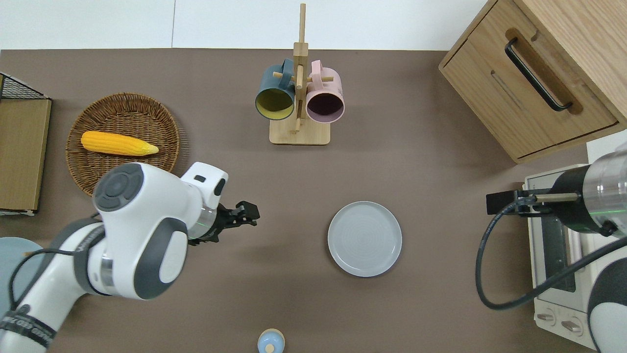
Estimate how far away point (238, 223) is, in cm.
66.8
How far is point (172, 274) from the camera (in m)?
0.458
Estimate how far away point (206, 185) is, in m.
0.557
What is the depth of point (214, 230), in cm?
59.8
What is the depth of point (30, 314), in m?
0.402
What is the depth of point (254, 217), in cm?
67.7
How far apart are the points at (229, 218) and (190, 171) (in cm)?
11.9
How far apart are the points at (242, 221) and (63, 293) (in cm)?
30.3
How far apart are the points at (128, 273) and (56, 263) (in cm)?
10.7
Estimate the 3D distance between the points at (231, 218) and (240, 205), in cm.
3.0
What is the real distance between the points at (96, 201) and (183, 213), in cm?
11.4
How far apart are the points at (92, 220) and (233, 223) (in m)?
0.240
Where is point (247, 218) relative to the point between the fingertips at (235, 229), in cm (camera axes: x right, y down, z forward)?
3.5, -3.0, -5.1
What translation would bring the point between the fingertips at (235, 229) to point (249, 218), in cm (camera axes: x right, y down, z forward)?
4.1, -3.1, -5.2
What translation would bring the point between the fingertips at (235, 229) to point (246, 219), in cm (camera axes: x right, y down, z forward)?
3.6, -2.9, -5.8
